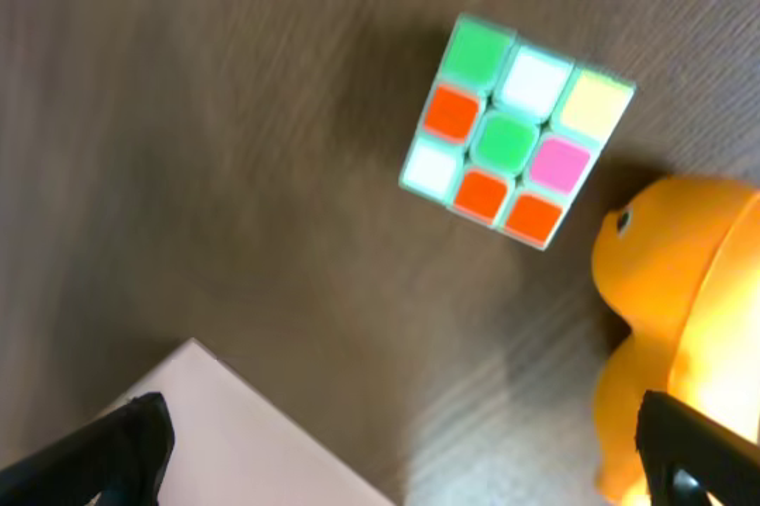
my fingertips and the orange toy at (714,269), less than 0.23 m apart? Reply YES or NO.
YES
Determine whether the gripper is lined up with the cube at (486,189) to a tolerance of 0.03 m. Reply YES or NO.
NO
Would the cube at (486,189) remain out ahead of the end effector after it moves 0.032 m forward? Reply YES or NO.
YES
